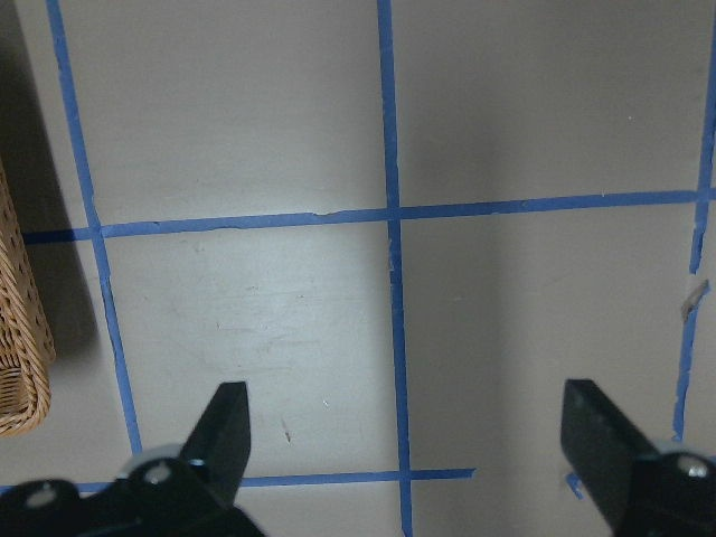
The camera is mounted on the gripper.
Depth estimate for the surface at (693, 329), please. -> 432 millimetres
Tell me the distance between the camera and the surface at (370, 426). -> 461 millimetres
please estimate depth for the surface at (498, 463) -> 469 millimetres
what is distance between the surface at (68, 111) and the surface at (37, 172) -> 56 millimetres
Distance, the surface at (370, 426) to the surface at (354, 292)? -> 125 millimetres
